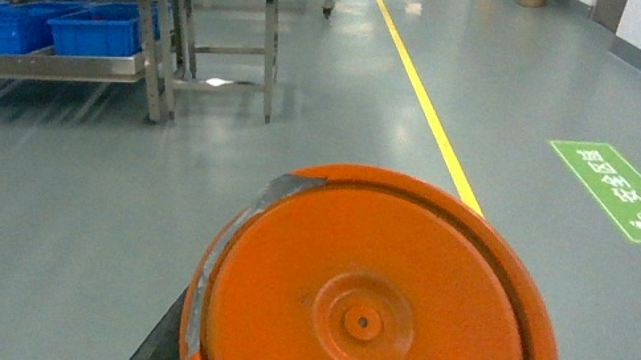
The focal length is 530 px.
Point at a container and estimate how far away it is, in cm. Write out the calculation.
Position in the image: (367, 335)
Edge pixels: (182, 324), (550, 324)
Span in pixels = 550 - 182 = 368 px
Actual span ≈ 4.6 cm
Distance from the camera = focal length * actual span / span in pixels = 530 * 4.6 / 368 = 6.6 cm
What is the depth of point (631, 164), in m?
2.244
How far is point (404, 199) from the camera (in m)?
0.068
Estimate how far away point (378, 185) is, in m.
0.068
